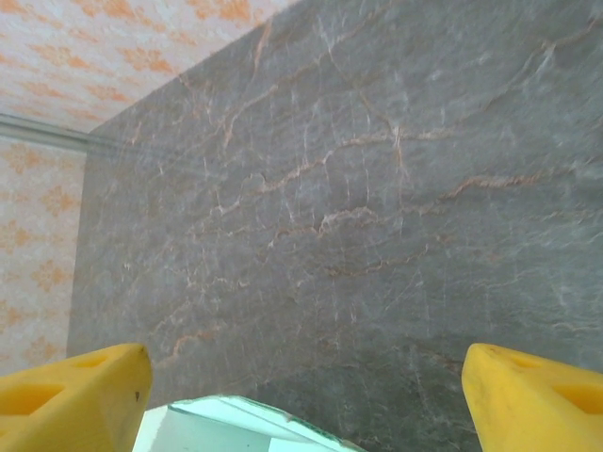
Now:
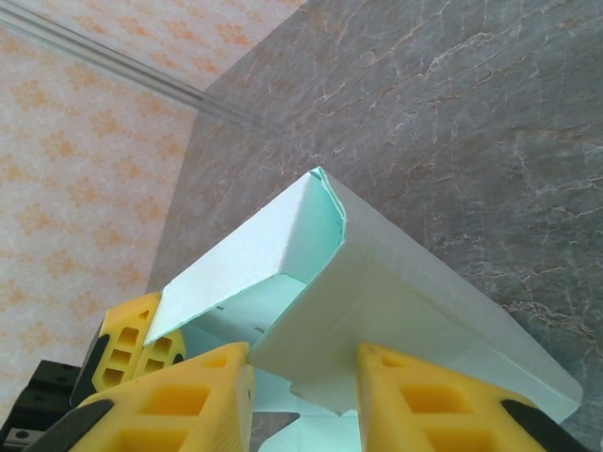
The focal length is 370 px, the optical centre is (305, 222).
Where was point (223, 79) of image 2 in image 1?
[108, 129]
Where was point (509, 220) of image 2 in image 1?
[410, 441]
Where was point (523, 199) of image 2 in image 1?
[420, 423]
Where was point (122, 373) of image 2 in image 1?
out of view
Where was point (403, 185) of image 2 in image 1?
[311, 357]
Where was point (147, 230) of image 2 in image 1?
[53, 297]
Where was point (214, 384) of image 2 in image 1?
on the gripper
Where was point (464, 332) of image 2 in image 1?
out of view
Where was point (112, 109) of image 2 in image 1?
out of view
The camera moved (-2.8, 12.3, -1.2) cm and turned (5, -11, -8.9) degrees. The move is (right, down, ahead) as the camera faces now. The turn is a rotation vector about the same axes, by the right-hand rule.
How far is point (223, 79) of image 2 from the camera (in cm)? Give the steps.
Match in image 1: (108, 129)
Lens distortion: small
Corrected for the turn = (108, 129) rotated by (-5, 11, 8.9) degrees = (207, 147)
Parallax in y = 147 - 79 = 68 px
Pixels from centre = 147 - 222 = -75 px
Depth = (focal length · move down - pixels from centre · move ahead) / parallax = (370 · 12.3 - (-75) · (-1.2)) / 68 = (4551 - 90) / 68 = 4461 / 68 = 65.6 cm
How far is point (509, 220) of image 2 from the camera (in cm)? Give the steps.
Match in image 1: (410, 441)
Lens distortion: small
Corrected for the turn = (410, 441) rotated by (-5, 11, 8.9) degrees = (457, 527)
Parallax in y = 527 - 220 = 307 px
Pixels from centre = 527 - 222 = 305 px
Depth = (focal length · move down - pixels from centre · move ahead) / parallax = (370 · 12.3 - 305 · (-1.2)) / 307 = (4551 - (-366)) / 307 = 4917 / 307 = 16.0 cm
